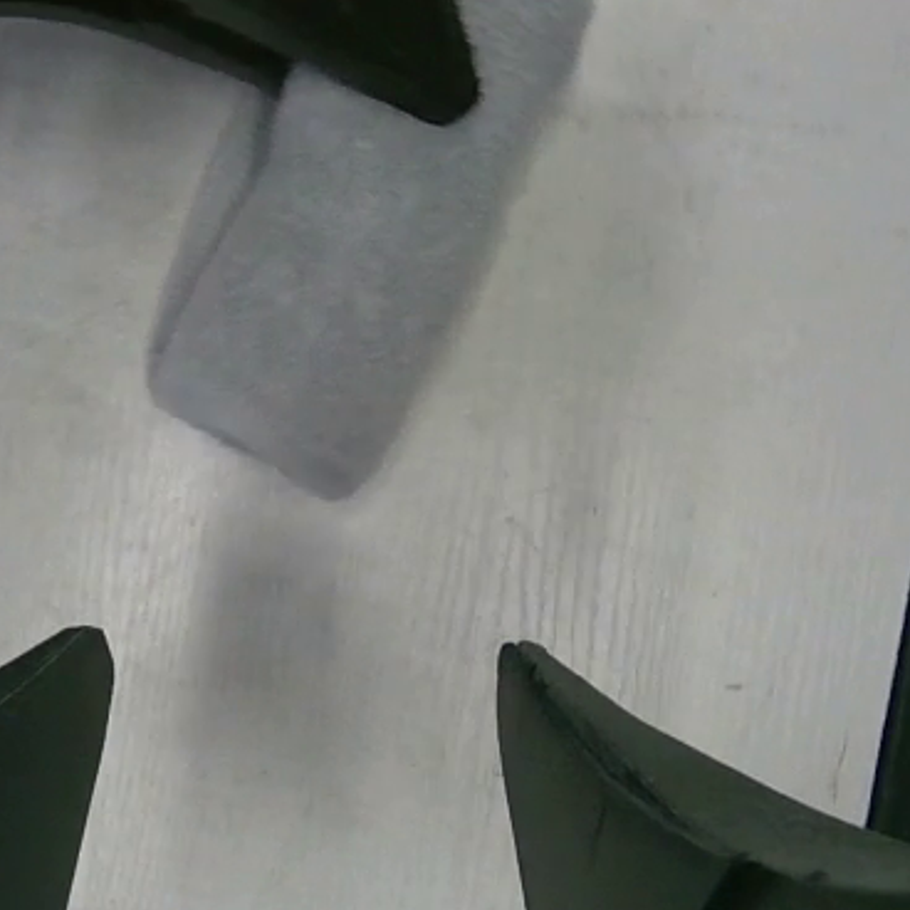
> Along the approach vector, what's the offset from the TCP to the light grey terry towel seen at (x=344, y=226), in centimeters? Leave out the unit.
10.2
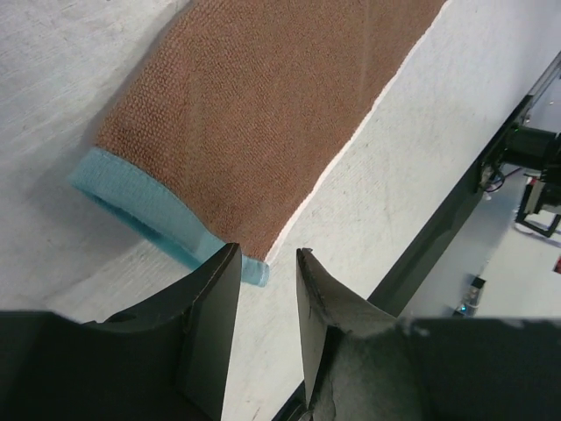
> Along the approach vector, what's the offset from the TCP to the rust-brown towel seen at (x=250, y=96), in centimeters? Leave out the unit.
6.9
